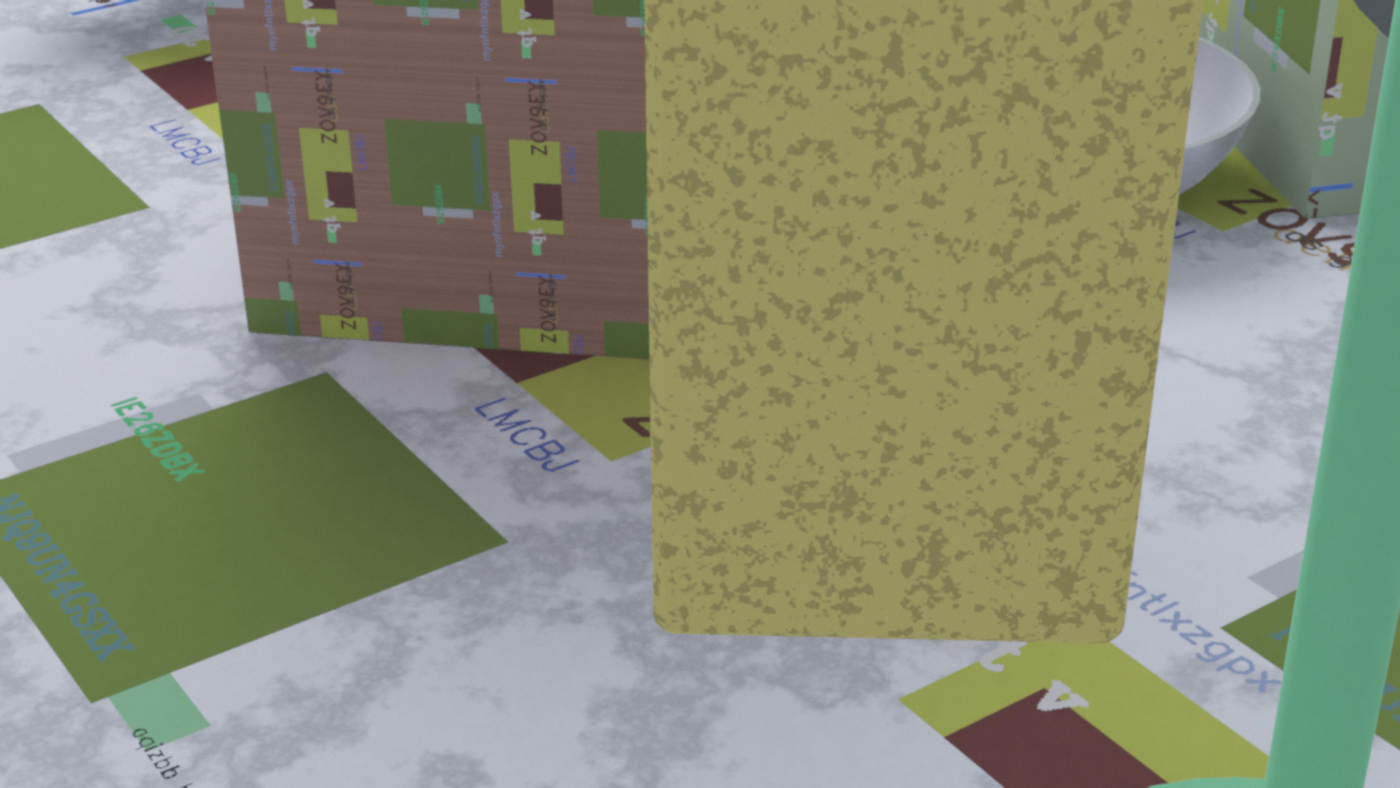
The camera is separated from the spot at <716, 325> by 30 cm.
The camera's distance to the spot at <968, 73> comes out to 28 cm.
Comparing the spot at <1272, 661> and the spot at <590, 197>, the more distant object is the spot at <590, 197>.
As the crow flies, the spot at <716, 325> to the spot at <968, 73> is 5 cm.
